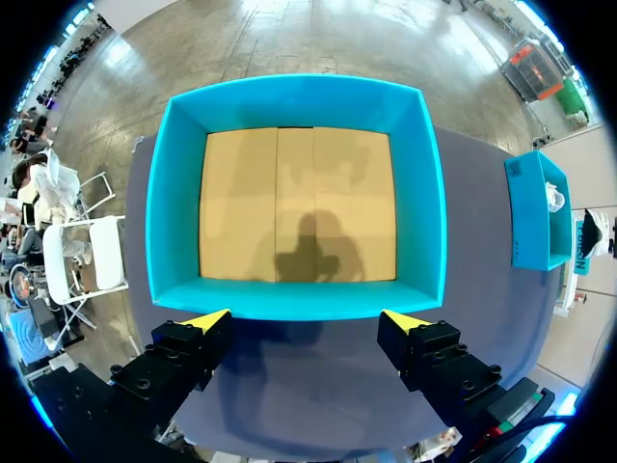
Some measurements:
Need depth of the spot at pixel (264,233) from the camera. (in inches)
Maybe 13.3in.

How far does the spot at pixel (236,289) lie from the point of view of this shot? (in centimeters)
It's 28.2cm away.

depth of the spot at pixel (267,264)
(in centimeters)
Somewhere near 33.8cm.

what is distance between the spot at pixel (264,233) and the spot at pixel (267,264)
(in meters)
Just about 0.052m.

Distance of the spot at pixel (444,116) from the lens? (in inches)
That's 44.5in.

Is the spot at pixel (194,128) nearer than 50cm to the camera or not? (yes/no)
yes

